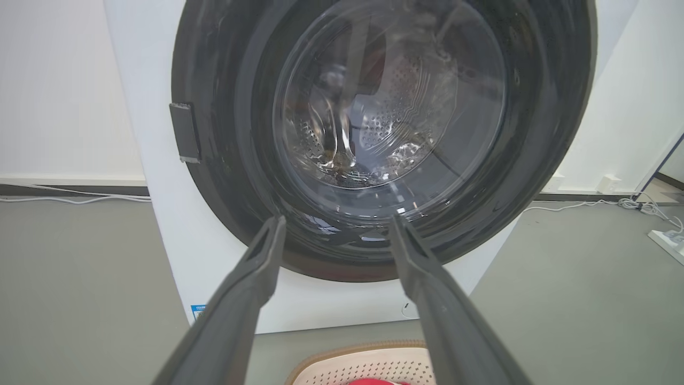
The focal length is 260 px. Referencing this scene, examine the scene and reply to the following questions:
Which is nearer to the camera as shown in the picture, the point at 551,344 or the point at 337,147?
the point at 337,147

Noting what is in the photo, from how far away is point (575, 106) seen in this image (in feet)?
1.010

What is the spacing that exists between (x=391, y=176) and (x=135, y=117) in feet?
1.053

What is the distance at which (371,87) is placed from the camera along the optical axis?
1.062 ft

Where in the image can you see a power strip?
(667,241)

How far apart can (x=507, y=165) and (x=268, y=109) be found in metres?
0.324

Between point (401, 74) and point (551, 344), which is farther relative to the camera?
point (551, 344)

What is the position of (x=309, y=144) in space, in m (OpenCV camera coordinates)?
(-0.040, -0.053, 0.340)

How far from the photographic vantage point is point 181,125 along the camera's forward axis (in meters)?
0.257

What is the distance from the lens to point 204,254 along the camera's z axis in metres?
0.370

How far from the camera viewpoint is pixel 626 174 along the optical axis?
1009 millimetres

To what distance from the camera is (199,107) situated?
253 millimetres

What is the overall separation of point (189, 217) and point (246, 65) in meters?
0.206

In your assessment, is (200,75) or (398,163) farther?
(398,163)

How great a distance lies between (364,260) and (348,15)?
317mm

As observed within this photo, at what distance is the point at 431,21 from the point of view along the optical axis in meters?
0.283

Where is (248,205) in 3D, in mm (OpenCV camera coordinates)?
(-113, 25, 322)

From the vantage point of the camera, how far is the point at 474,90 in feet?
1.112
